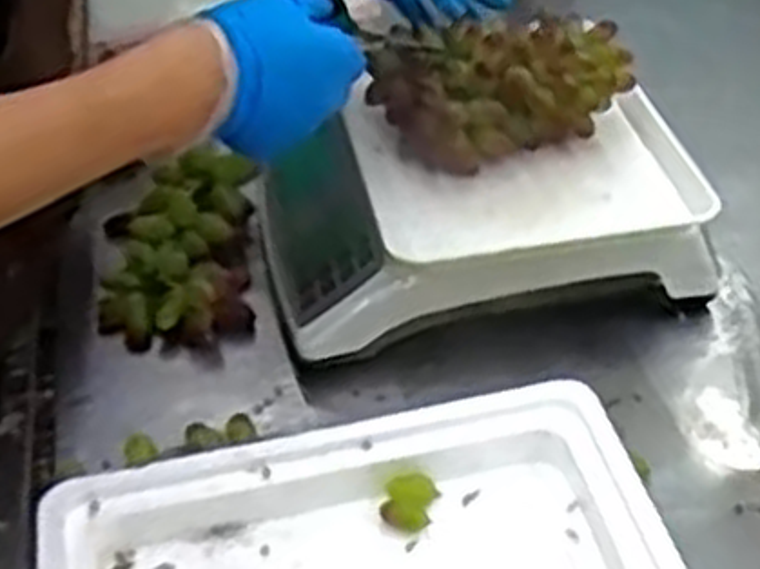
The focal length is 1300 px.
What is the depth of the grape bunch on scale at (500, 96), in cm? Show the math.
Opposite edges: (367, 103), (632, 67)
Real size ≈ 17.5 cm
Size in the image = sqrt((632 - 367)^2 + (103 - 67)^2) = 267 px
Distance from the camera = focal length * real size / size in the image = 1300 * 17.5 / 267 = 85.2 cm
